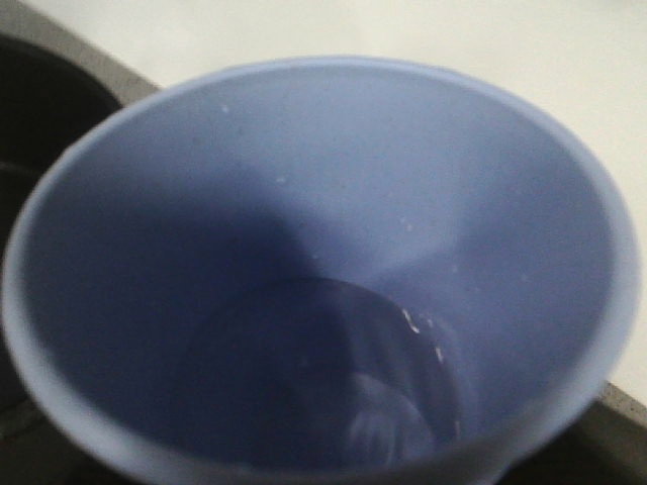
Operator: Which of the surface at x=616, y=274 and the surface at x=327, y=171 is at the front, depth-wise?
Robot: the surface at x=616, y=274
